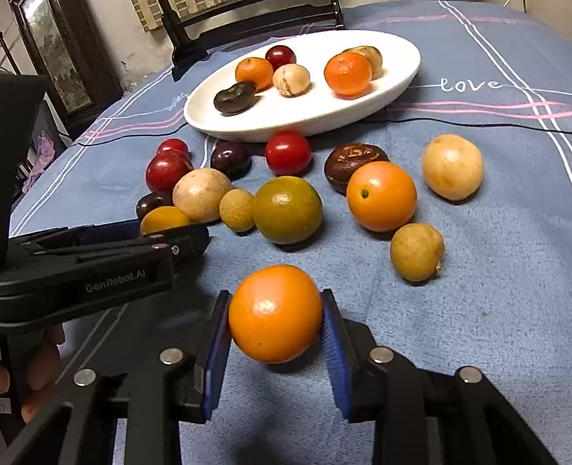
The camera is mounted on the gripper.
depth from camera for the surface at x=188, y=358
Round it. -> Around 8 cm.
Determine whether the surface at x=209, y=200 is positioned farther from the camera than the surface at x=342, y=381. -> Yes.
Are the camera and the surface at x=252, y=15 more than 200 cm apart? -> No.
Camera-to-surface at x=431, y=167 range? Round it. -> Around 15 cm.
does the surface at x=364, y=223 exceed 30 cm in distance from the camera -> No.
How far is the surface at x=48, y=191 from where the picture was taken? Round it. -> Around 36 cm.
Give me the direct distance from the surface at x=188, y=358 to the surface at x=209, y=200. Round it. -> Around 13 cm.
